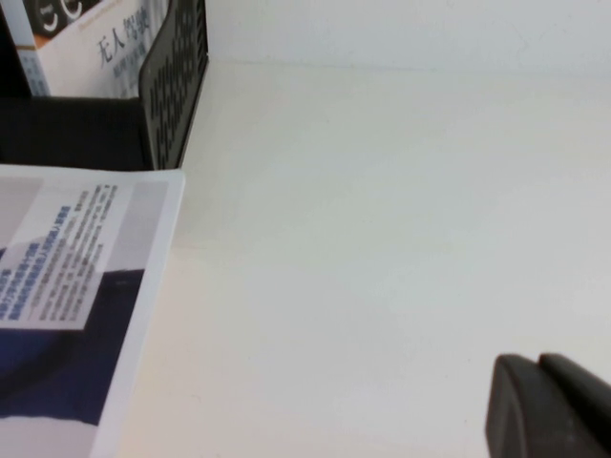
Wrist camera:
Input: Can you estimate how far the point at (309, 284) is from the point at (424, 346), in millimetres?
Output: 75
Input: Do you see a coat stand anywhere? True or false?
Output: False.
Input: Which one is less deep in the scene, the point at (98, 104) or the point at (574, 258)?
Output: point at (98, 104)
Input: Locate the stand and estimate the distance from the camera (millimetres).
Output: (177, 67), 409 millimeters
